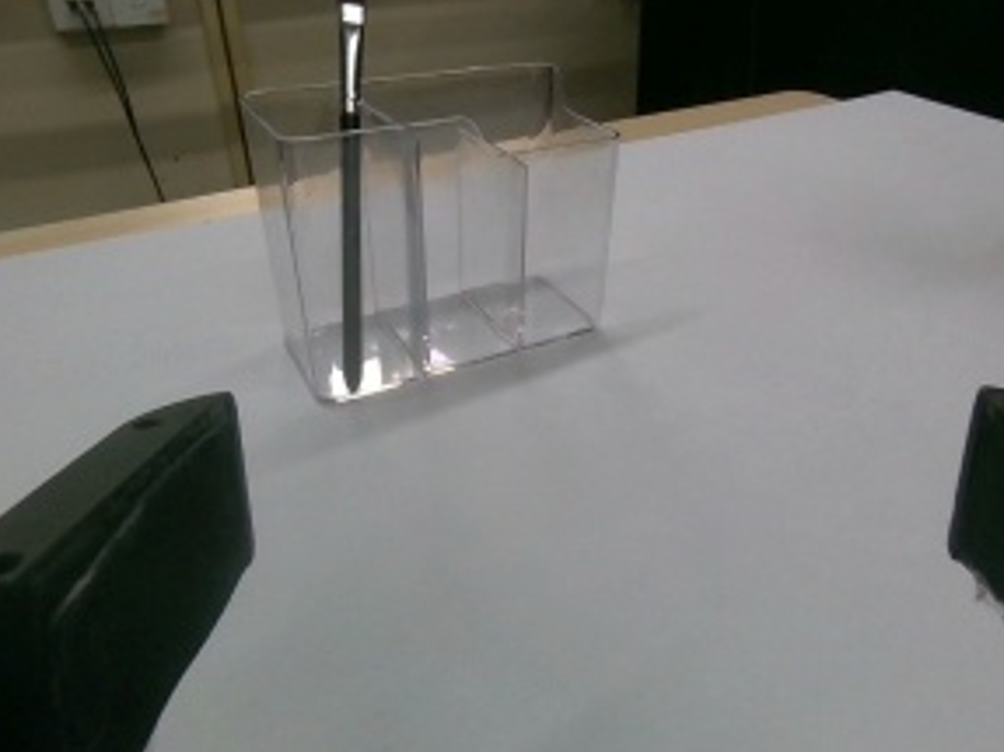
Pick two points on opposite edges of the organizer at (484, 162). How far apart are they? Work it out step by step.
Actual size ≈ 11.4 cm
Opposite edges: (422, 75), (469, 361)
Apparent size = √((469 - 422)² + (361 - 75)²) = 290 px
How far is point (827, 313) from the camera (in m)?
0.352
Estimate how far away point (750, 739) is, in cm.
18.3
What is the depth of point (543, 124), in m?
0.324
